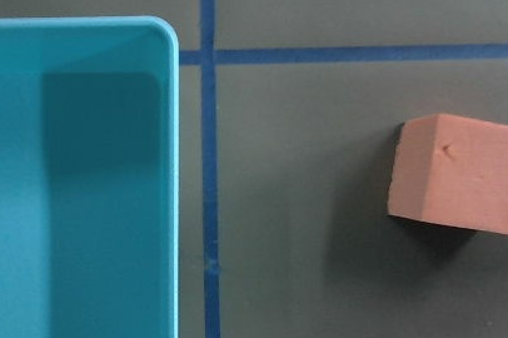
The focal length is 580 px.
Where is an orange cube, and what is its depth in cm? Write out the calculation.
Location: (467, 173)
Edges: (459, 226), (476, 121)
Size in pixels = sqrt((476 - 459)^2 + (226 - 121)^2) = 106 px
Real size: about 5.9 cm
Distance = focal length * real size / size in pixels = 580 * 5.9 / 106 = 32.3 cm
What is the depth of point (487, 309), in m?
0.38
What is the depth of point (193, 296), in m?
0.38
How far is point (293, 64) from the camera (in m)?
0.38
